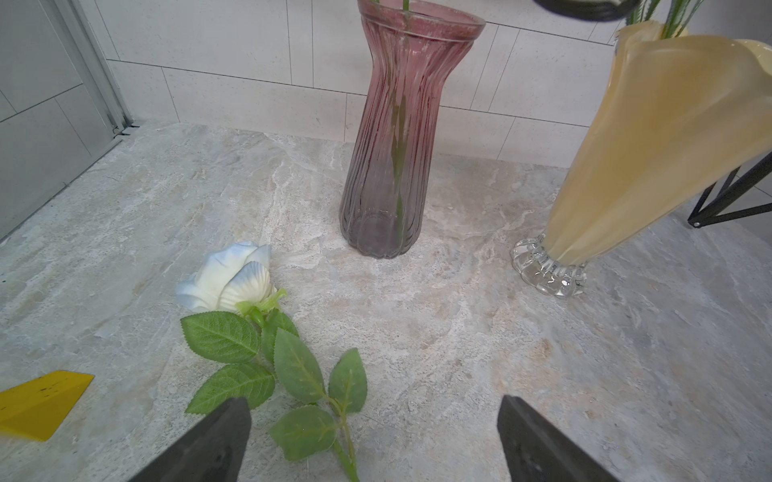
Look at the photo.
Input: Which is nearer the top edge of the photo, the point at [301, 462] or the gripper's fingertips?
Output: the gripper's fingertips
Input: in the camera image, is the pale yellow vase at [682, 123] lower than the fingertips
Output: nope
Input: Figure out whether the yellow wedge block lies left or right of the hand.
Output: left
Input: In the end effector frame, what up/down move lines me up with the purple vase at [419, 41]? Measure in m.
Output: 0.127 up
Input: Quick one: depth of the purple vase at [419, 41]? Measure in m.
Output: 0.197
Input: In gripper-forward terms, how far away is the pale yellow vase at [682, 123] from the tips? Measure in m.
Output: 0.139
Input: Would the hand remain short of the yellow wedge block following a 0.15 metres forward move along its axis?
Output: nope
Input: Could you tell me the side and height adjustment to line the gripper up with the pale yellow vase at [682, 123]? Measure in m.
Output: 0.209 right; 0.078 up
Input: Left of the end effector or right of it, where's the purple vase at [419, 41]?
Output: right
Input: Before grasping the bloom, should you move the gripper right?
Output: nope
